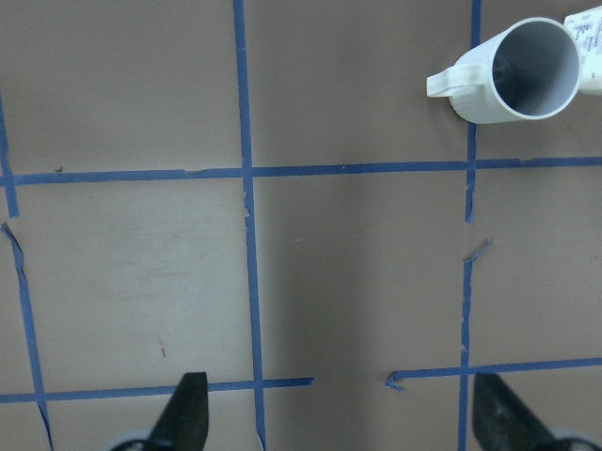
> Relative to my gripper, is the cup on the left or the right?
right
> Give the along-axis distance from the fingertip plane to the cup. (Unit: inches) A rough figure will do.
12 inches
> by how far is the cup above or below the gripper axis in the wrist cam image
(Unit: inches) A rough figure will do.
up by 7 inches
